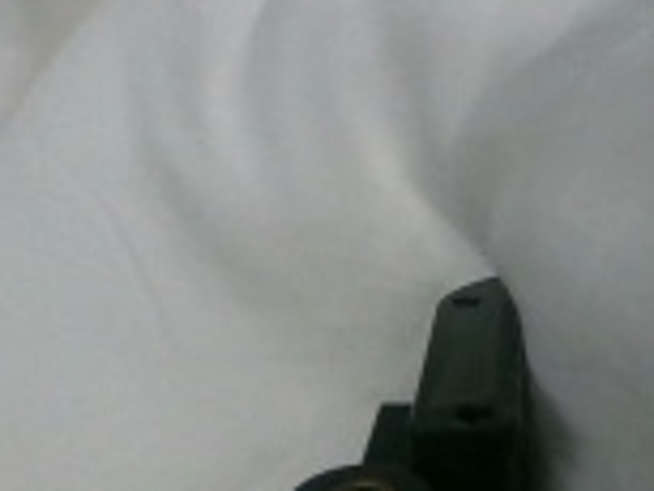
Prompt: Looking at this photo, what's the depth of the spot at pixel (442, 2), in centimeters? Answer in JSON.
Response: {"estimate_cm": 10.8}

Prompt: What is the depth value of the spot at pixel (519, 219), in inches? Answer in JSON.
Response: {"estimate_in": 3.6}

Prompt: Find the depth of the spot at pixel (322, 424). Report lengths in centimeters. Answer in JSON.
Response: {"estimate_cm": 11.8}

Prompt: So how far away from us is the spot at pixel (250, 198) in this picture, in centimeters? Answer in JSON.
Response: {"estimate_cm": 12.7}

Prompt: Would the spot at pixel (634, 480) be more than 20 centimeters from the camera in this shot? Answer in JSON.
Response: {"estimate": false}

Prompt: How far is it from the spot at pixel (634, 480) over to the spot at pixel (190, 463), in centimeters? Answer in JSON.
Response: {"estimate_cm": 6.1}

